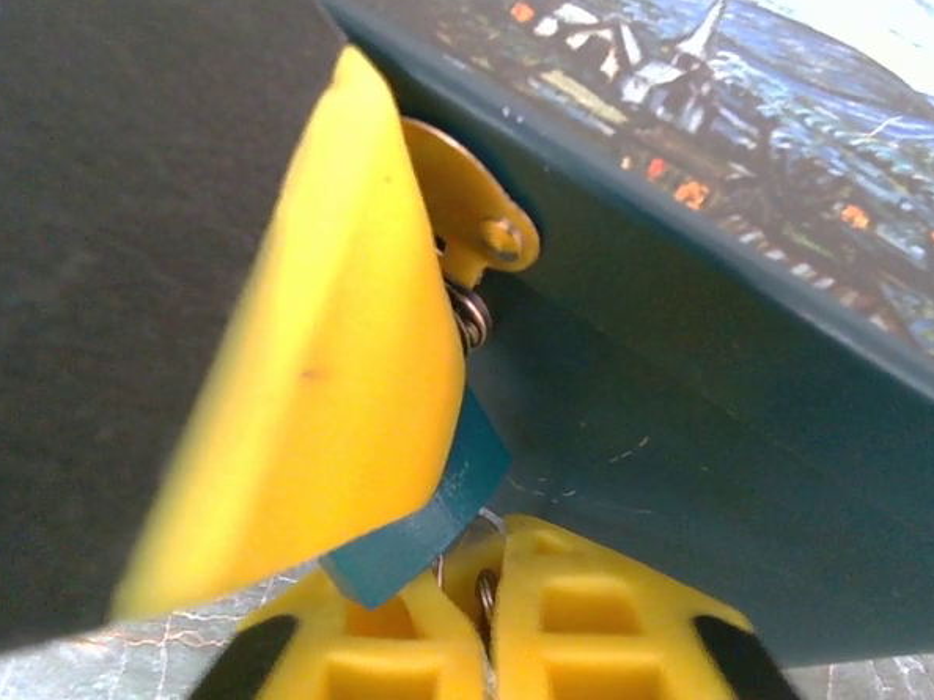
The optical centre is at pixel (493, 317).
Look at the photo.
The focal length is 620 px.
Prompt: In centimeters, how far is the padlock from the fingertips along x, y and z, given camera axes x right, y down, z forward? Positive values mean it lies in that axis's positive direction from the fingertips.
Response: (-1.0, -1.1, -2.7)

Prompt: Tell me where the key is, measured from the fingertips: x, y, z in centimeters, camera axes x right, y down, z forward.
Response: (-0.1, -0.4, -2.2)

